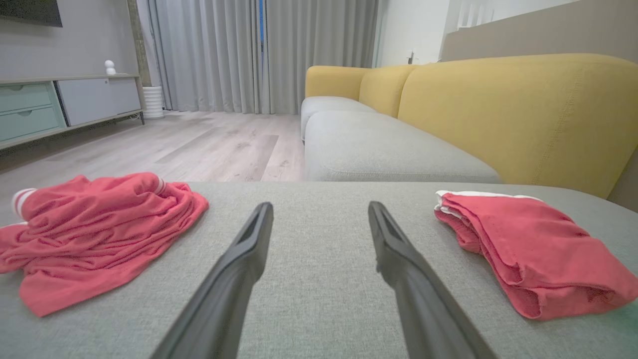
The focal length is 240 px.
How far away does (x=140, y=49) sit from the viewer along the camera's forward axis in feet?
8.576

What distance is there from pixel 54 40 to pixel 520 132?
315.0cm

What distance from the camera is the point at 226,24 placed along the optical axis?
312.7cm

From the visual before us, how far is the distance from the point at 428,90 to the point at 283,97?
2682mm

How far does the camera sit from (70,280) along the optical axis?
20.5cm

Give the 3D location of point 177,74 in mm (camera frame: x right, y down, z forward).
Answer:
(-1960, -1611, 3305)

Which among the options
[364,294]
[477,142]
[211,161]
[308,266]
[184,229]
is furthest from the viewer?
[211,161]

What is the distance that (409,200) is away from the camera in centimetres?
40.2

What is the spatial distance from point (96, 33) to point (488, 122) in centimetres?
334.0

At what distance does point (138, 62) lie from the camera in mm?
2648

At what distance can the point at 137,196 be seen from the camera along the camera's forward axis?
24.8 cm

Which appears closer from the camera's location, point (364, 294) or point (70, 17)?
point (364, 294)

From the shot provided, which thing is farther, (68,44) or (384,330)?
(68,44)

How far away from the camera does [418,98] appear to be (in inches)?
54.03

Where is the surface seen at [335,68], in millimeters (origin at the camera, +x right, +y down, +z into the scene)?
(177, -1346, 2664)

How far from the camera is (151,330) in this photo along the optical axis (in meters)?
0.188

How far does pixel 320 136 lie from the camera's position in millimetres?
972

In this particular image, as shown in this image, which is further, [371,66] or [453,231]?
[371,66]

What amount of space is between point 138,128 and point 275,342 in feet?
9.506

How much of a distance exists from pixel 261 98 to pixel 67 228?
3631mm

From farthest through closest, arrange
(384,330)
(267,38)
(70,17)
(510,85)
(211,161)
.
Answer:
1. (267,38)
2. (70,17)
3. (211,161)
4. (510,85)
5. (384,330)

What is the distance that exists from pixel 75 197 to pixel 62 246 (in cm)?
5.6

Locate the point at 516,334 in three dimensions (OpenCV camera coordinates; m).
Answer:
(0.167, 0.122, 0.199)
